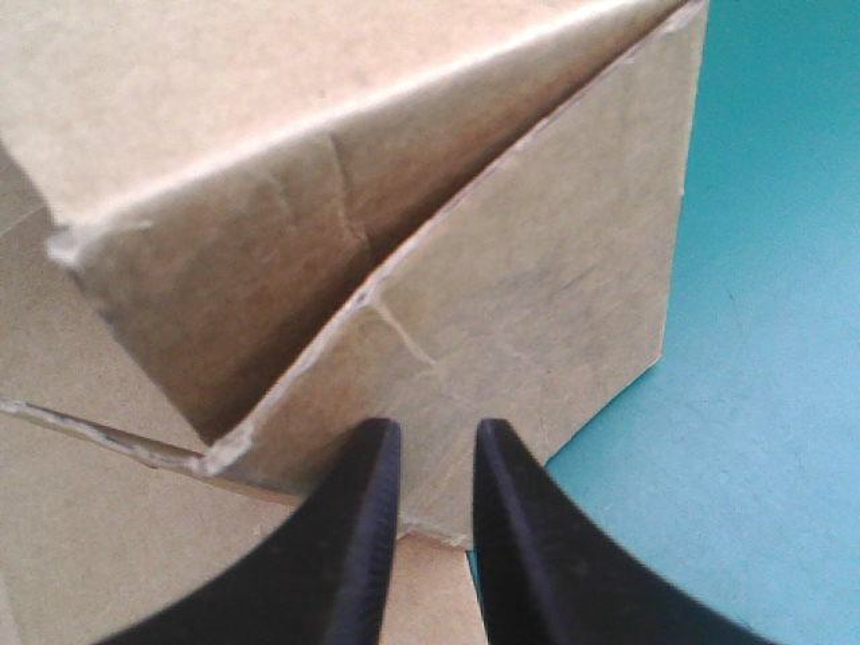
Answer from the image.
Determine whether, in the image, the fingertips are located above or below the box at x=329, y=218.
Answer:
Below
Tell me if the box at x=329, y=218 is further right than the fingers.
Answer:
Nope
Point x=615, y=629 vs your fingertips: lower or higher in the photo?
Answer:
Lower
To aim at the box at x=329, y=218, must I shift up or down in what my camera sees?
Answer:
Up
